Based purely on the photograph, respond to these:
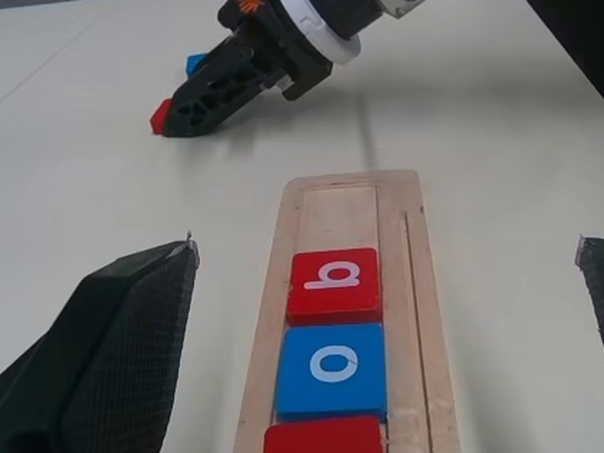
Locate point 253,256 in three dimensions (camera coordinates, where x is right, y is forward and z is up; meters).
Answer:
(-0.019, 0.226, -0.012)

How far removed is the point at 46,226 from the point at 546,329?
216mm

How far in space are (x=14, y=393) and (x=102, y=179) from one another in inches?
9.52

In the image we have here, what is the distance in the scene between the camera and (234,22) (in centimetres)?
28.0

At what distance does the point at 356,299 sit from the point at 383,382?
0.033 m

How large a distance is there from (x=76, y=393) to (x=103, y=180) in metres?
0.242

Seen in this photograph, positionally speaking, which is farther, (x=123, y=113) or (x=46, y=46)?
(x=46, y=46)

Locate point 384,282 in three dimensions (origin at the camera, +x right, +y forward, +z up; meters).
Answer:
(0.028, 0.192, -0.019)

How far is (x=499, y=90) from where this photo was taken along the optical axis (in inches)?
12.34

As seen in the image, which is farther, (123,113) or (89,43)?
(89,43)

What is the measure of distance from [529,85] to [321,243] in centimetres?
18.3

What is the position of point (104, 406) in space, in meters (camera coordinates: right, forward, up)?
(-0.024, 0.070, -0.022)

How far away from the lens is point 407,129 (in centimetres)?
29.0

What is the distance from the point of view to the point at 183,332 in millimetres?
101

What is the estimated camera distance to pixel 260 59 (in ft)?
0.936

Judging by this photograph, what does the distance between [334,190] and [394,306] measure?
2.92 inches

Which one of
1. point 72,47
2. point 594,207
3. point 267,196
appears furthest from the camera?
point 72,47

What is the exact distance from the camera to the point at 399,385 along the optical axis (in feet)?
0.517

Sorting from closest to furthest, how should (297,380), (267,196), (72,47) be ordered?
1. (297,380)
2. (267,196)
3. (72,47)

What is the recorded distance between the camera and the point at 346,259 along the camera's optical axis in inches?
7.73

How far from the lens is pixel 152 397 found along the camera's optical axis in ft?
0.275

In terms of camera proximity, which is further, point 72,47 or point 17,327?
point 72,47

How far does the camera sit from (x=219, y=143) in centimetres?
30.6
